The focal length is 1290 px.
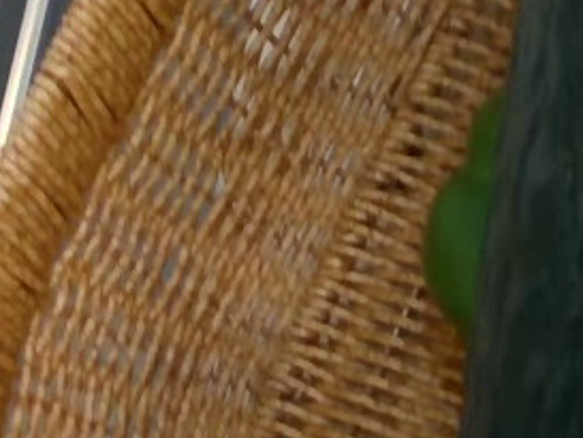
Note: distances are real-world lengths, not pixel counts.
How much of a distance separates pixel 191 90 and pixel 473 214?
0.272 feet

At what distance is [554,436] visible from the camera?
5.61 inches

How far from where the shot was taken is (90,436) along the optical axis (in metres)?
0.29

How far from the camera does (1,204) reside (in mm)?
271

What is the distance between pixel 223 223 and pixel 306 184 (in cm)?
2.2

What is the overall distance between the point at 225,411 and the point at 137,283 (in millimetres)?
36

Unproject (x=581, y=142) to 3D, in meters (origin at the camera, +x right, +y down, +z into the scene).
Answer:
(0.033, -0.009, 0.145)

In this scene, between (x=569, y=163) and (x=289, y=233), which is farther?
(x=289, y=233)

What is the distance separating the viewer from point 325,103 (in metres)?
0.31

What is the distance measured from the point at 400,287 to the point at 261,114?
0.05 metres

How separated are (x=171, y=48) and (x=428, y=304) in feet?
0.27

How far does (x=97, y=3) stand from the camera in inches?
11.05

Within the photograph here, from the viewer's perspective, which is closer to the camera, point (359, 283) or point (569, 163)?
point (569, 163)

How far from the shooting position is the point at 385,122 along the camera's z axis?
1.029 feet

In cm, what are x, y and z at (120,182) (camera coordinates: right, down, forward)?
(-3.8, -0.8, 29.0)

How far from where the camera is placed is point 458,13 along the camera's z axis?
31.6 centimetres

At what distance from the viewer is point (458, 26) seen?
31.6 cm

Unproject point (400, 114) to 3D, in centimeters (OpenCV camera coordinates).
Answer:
(2.6, -2.5, 31.4)

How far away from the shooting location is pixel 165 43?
292 mm

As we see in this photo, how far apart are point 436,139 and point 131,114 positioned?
0.07 m
